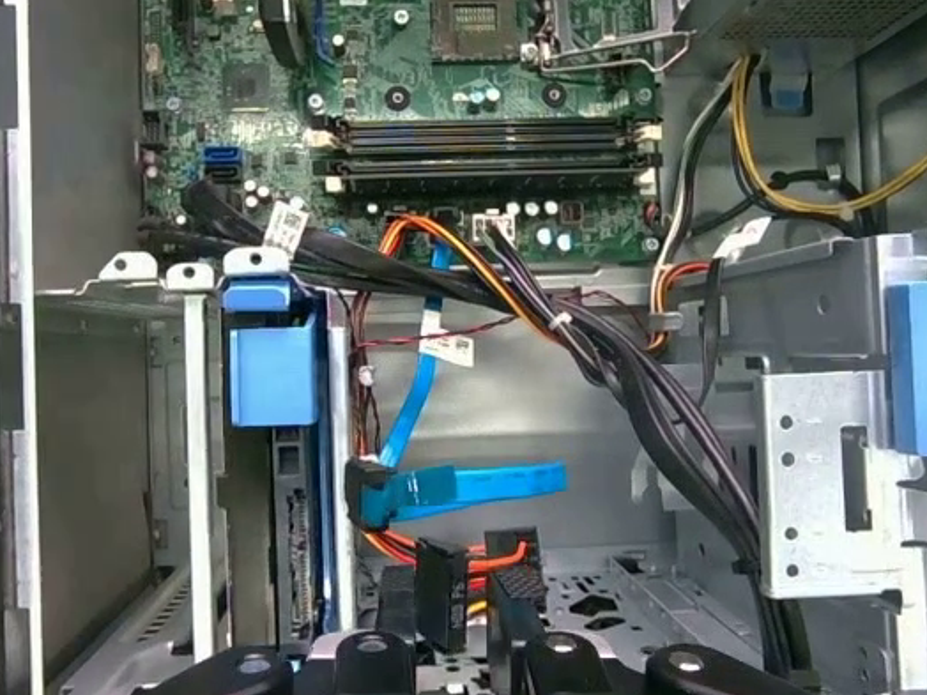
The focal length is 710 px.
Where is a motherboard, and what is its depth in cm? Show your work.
Location: (361, 61)
Opposite edges: (144, 81), (657, 81)
Apparent size = 657 - 144 = 513 px
Physical size ≈ 24.5 cm
Depth = focal length × physical size / apparent size = 710 × 24.5 / 513 = 33.9 cm
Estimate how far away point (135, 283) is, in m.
0.196
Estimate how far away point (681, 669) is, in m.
0.108
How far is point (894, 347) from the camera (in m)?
0.188
